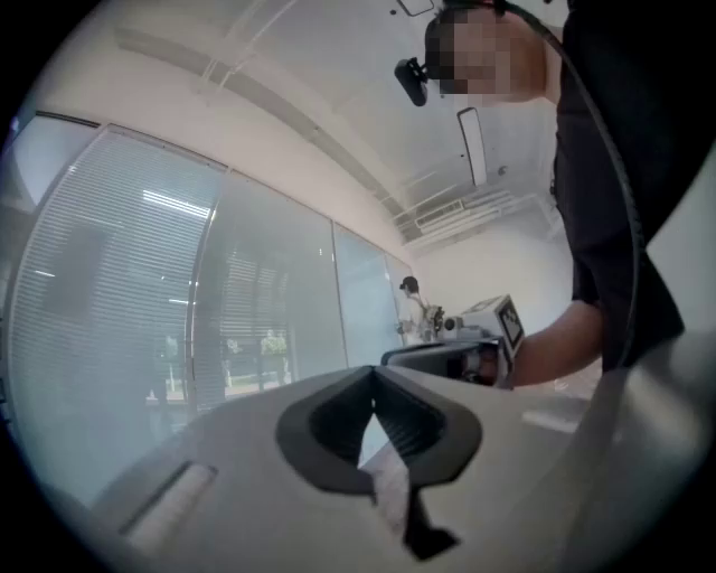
how far away is pixel (508, 219) from the camera in this shot
Report lengths in metres. A rough figure will do. 2.2 m.
What's the depth of pixel (439, 270) in this frame in metres? A rough figure will do. I'd estimate 2.8 m.
What distance separates pixel (355, 289) from the camera in metres? A rough figure will do. Depth: 1.5 m.
